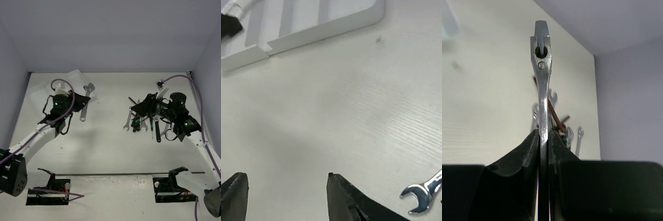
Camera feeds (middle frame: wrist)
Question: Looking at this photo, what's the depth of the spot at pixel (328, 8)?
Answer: It's 0.555 m away.

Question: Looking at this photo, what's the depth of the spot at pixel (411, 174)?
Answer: It's 0.377 m away.

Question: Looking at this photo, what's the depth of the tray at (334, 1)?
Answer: It's 0.554 m away.

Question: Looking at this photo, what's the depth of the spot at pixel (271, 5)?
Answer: It's 0.642 m away.

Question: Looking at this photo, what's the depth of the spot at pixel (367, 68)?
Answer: It's 0.471 m away.

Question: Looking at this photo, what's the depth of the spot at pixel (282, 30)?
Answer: It's 0.588 m away.

